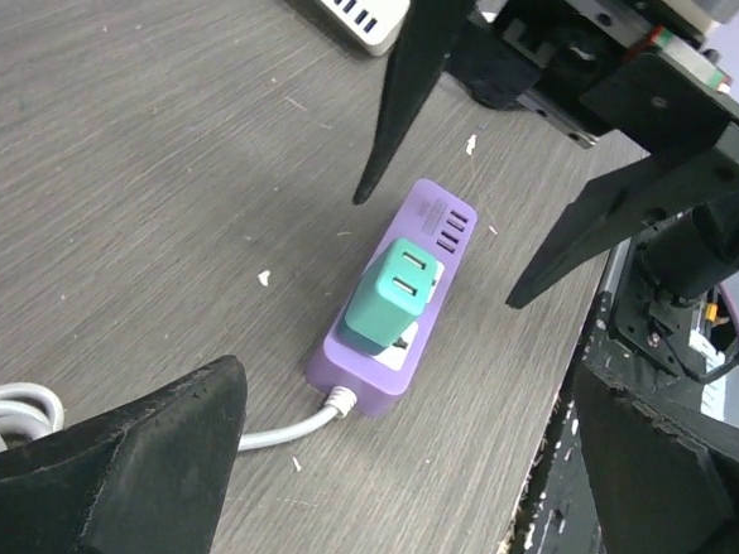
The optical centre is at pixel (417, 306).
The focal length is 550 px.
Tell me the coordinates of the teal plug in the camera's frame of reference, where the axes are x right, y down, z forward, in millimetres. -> (-12, -4, 239)
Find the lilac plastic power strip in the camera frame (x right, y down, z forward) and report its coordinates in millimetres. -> (11, -54, 347)
